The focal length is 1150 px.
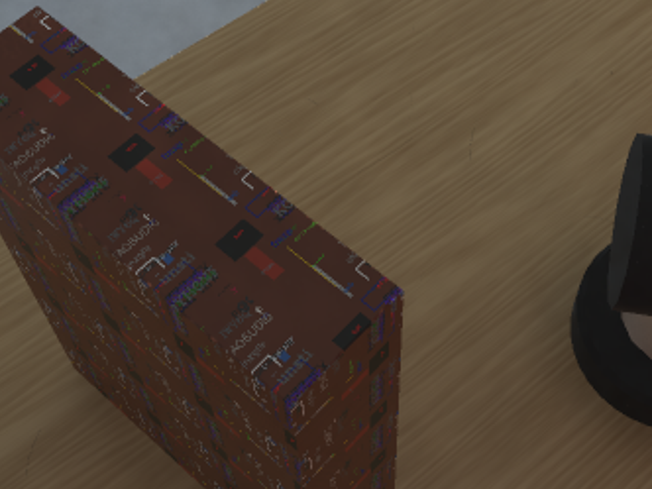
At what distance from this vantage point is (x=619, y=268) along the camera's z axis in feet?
1.972

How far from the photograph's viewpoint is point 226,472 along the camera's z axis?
589 millimetres

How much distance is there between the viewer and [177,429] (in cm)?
60.5

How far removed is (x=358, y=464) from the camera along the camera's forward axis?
0.530m

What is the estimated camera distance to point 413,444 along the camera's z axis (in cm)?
69.0

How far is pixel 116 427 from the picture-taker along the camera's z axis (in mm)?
704

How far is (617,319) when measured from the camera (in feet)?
2.251
